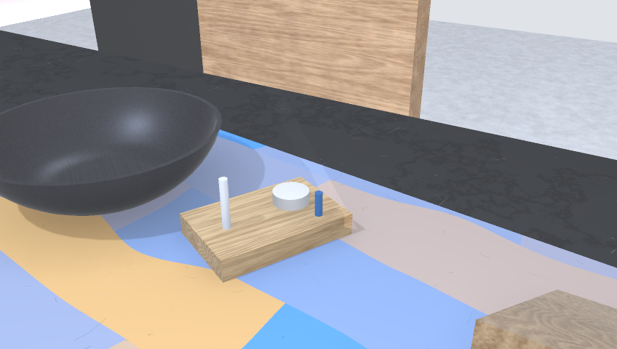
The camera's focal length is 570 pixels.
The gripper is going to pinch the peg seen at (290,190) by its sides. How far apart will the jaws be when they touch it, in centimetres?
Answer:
2
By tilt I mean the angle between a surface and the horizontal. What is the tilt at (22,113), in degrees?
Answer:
68
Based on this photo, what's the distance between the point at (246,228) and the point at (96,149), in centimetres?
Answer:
16
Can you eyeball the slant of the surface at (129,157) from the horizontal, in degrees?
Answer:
3
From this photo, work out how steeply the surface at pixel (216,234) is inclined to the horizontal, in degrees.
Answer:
0
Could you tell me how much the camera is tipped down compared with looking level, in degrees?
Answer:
27
